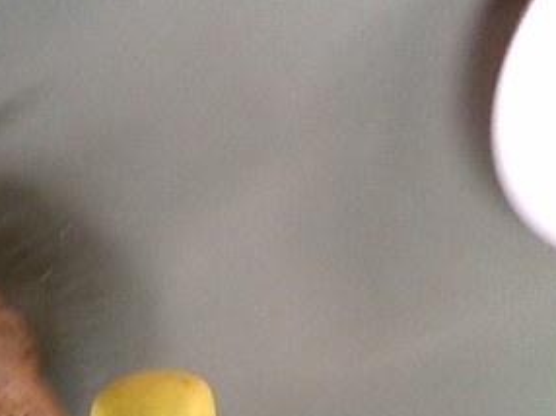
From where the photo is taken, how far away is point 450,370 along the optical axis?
0.435 m

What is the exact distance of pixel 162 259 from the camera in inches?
14.09

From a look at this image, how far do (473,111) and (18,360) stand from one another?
22.2 cm

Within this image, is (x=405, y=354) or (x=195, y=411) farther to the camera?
(x=405, y=354)

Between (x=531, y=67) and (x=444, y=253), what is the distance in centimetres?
10.8

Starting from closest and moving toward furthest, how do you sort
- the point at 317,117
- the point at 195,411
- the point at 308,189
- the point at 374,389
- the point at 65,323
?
the point at 195,411 < the point at 317,117 < the point at 308,189 < the point at 65,323 < the point at 374,389

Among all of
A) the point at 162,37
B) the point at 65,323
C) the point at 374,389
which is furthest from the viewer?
the point at 374,389

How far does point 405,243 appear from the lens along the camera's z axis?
14.73 inches

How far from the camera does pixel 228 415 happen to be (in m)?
0.433

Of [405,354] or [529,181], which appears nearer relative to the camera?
[529,181]

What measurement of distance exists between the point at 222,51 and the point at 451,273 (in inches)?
6.66

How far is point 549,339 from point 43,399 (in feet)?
0.901

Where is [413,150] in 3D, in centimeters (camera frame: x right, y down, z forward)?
(5.8, -2.5, 34.2)

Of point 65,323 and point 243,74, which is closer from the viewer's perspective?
point 243,74

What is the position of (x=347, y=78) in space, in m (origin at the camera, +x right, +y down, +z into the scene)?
(0.027, -0.052, 0.316)

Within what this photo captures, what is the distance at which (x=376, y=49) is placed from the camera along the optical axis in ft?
1.017

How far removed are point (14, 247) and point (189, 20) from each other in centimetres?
13.6

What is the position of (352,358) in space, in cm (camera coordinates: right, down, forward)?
(4.0, 8.3, 41.8)

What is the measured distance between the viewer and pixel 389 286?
38.9 cm

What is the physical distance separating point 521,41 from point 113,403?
205mm

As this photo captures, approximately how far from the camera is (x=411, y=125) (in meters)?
0.334

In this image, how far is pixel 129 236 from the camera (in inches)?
13.66

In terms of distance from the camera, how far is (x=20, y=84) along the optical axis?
11.61 inches
